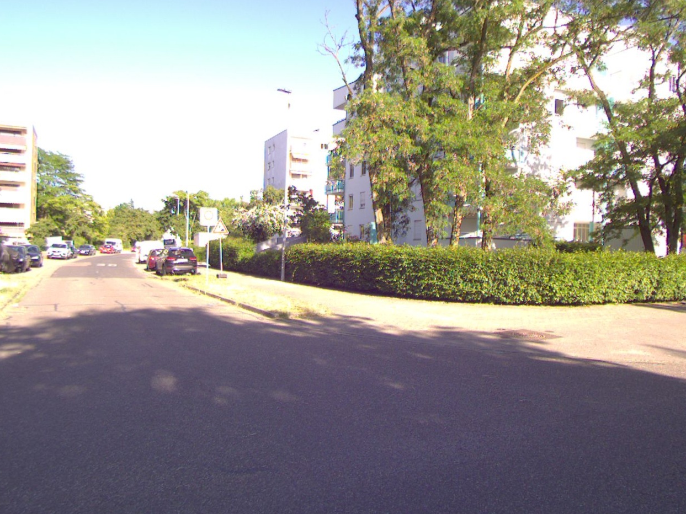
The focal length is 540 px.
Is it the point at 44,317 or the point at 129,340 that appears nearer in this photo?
the point at 129,340

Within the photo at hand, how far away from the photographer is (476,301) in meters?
15.7

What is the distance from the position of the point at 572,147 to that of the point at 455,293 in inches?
1082

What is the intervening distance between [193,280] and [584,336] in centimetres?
1545

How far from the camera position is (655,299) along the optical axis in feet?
57.1

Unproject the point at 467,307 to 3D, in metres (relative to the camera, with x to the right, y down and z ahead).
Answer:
(3.25, 1.29, 14.55)

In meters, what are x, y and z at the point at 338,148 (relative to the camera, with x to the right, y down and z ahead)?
(-0.21, -4.02, 20.80)

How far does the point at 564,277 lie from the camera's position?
15.7m

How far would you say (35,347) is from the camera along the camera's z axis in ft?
25.7

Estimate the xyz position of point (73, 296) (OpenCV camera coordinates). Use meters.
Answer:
(-7.79, 1.11, 15.32)

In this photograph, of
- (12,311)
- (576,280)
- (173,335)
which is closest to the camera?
(173,335)

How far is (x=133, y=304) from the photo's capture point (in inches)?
535

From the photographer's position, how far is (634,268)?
16.9 m

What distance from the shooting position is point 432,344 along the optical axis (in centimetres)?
934

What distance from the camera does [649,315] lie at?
13.9 metres

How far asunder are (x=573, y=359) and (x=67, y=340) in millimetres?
7980

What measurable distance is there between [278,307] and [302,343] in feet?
15.6

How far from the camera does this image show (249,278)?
78.6 ft

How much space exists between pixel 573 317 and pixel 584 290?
3.07 m

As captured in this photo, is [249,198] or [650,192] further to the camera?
[249,198]

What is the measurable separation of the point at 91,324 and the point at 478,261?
409 inches

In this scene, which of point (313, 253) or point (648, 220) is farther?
point (648, 220)

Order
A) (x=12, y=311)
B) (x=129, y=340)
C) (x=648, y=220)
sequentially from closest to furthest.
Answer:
1. (x=129, y=340)
2. (x=12, y=311)
3. (x=648, y=220)
